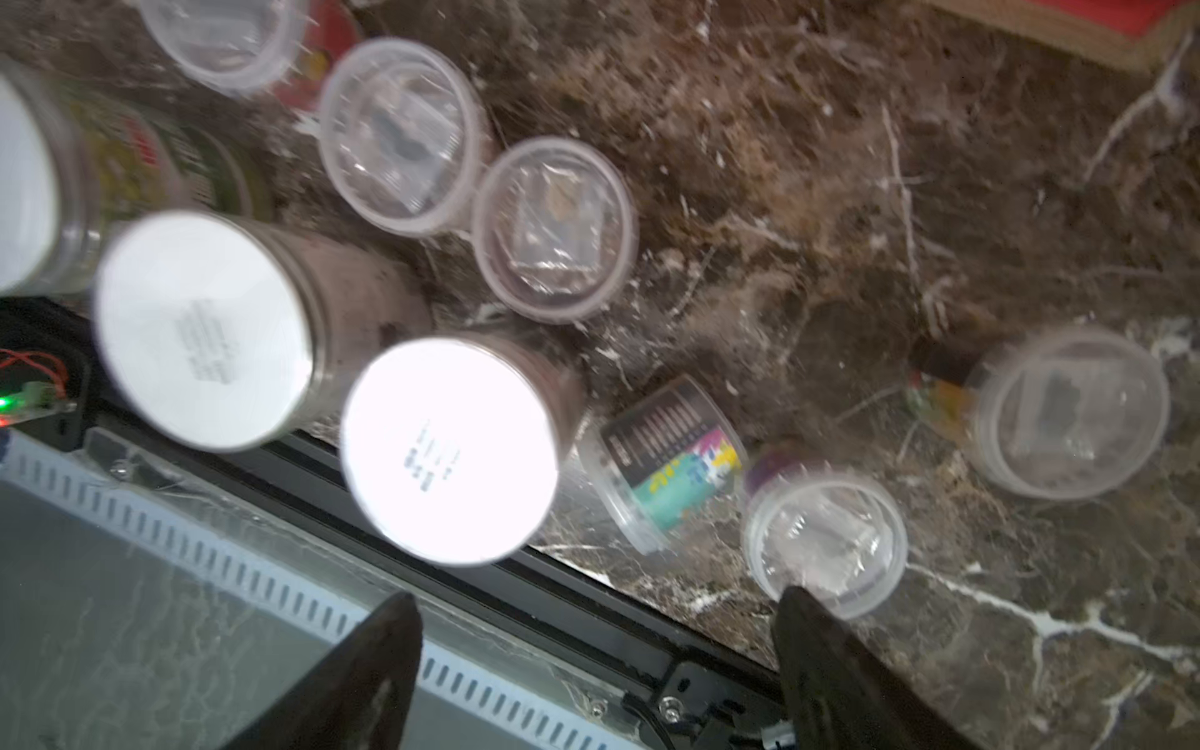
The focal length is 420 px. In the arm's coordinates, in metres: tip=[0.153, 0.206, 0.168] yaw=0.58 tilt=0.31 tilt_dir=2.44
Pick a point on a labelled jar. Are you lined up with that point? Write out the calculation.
Labelled jar: at (664, 457)
Where the gripper would land: (620, 448)
Gap right in the picture ~ 0.021 m
Gap up in the picture ~ -0.002 m
Picture right, in the arm's axes = (cos(yaw), sin(yaw)) = (cos(0.58), sin(0.58)) = (0.836, 0.548)
Picture up, in the arm's axes = (-sin(yaw), cos(yaw)) = (-0.548, 0.836)
Move = gap right * picture right + gap up * picture up = 0.021 * (0.836, 0.548) + (-0.002) * (-0.548, 0.836) = (0.019, 0.010) m
New position = tip + move = (0.153, 0.206) + (0.019, 0.010) = (0.172, 0.216) m
Distance to move = sqrt(0.019**2 + 0.010**2) = 0.021 m
Lined up (within 0.02 m)? 0.021 >= 0.02, so no
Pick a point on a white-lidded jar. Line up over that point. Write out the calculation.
White-lidded jar: at (244, 316)
Where the gripper would land: (620, 448)
Gap right in the picture ~ -0.134 m
Gap up in the picture ~ 0.059 m
Picture right, in the arm's axes = (cos(yaw), sin(yaw)) = (cos(0.58), sin(0.58)) = (0.836, 0.548)
Picture up, in the arm's axes = (-sin(yaw), cos(yaw)) = (-0.548, 0.836)
Move = gap right * picture right + gap up * picture up = -0.134 * (0.836, 0.548) + 0.059 * (-0.548, 0.836) = (-0.144, -0.024) m
New position = tip + move = (0.153, 0.206) + (-0.144, -0.024) = (0.009, 0.182) m
Distance to move = sqrt((-0.144)**2 + (-0.024)**2) = 0.146 m
Lined up before the move (within 0.02 m)? 0.146 >= 0.02, so no
